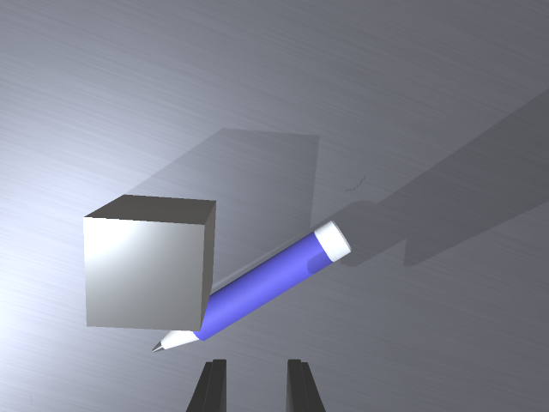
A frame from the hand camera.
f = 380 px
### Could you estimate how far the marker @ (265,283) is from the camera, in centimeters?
~17.7 centimeters

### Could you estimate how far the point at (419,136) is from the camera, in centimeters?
~18.3 centimeters

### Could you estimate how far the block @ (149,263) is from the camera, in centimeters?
~14.4 centimeters

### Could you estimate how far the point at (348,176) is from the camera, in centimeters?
~18.5 centimeters

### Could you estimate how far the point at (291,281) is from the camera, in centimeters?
~17.8 centimeters

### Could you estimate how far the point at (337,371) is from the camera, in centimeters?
~20.8 centimeters

